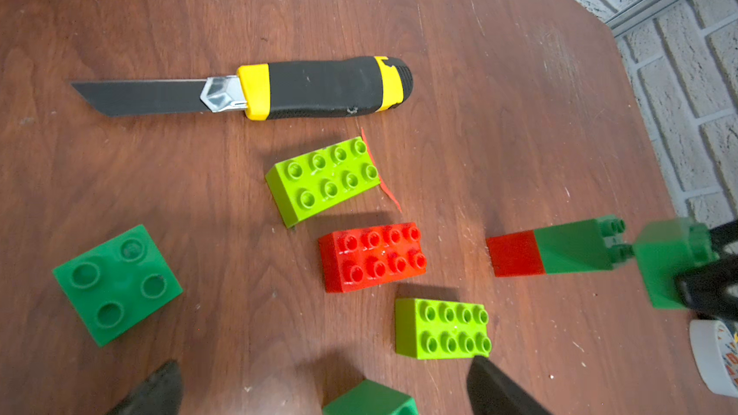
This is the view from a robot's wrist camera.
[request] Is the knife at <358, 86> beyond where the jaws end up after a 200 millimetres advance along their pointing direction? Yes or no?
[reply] No.
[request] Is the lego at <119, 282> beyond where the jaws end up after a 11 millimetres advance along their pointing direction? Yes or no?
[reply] Yes.
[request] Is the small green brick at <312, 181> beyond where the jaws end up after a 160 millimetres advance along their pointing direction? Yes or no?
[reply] No.
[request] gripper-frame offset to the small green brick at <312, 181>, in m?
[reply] Move 0.009 metres left, 0.024 metres up and 0.086 metres forward.
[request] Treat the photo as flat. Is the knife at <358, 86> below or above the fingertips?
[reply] The knife at <358, 86> appears above the fingertips in the photo.
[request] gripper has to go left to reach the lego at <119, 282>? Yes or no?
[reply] Yes.
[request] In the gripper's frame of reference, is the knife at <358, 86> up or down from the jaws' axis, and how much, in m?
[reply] The up/down move of the end effector in its own frame that lines it up with the knife at <358, 86> is 0.064 metres up.
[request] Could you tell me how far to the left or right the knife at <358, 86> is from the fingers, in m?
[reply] It comes to 0.020 metres right.
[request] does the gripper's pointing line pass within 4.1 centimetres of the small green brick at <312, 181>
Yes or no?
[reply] Yes.
